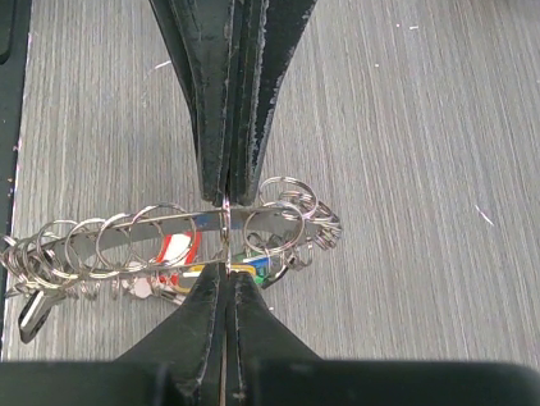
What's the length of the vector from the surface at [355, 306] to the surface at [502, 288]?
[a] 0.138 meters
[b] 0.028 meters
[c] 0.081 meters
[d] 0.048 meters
a
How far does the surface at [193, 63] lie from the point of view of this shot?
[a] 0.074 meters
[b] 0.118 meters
b
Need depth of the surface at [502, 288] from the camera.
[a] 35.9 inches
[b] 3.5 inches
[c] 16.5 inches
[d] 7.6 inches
c
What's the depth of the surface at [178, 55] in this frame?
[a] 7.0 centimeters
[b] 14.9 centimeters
b
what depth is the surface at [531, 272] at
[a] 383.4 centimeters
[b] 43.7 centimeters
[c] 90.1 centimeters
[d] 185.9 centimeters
b
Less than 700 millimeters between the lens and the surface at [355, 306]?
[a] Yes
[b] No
a
